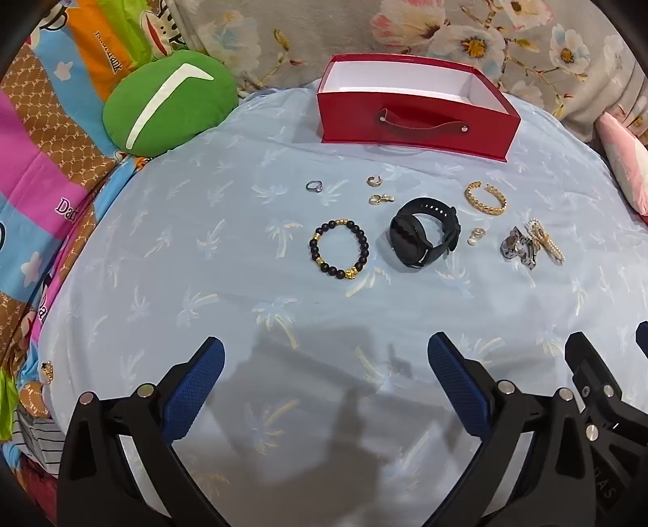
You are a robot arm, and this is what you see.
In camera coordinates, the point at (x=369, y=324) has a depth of 20 cm.
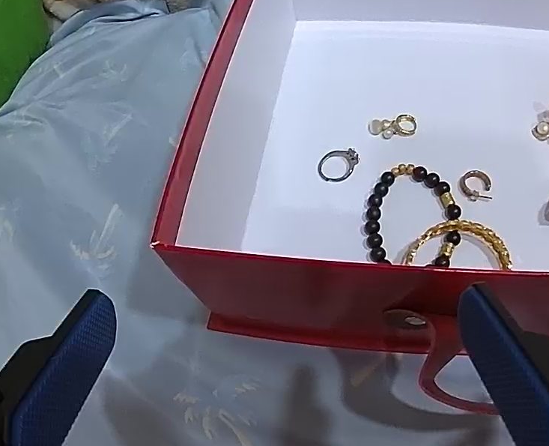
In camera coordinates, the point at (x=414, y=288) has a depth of 15 cm.
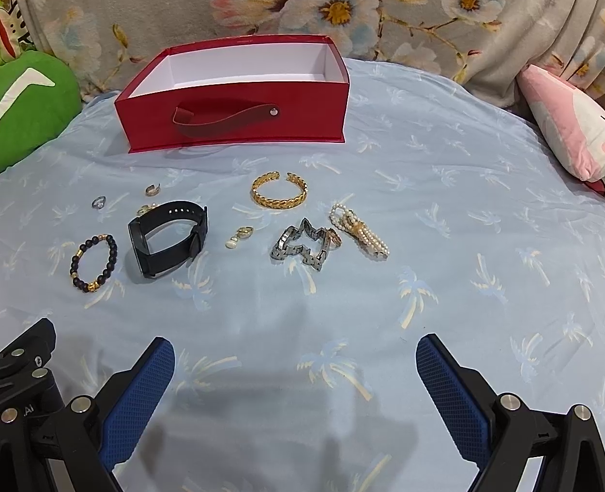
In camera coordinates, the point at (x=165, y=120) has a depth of 36 cm.
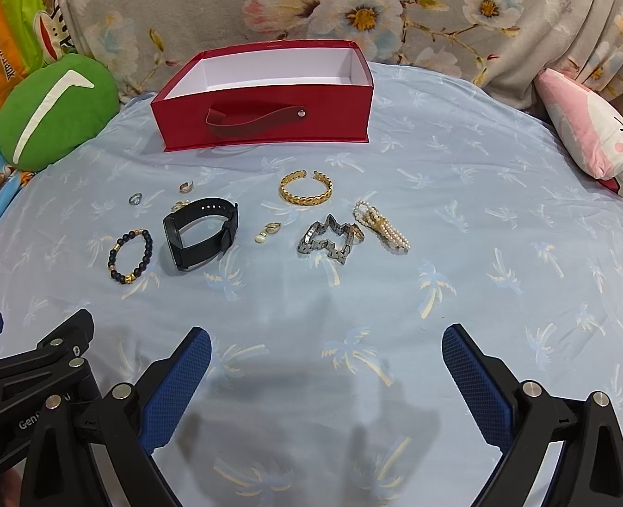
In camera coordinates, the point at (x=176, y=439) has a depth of 15 cm.
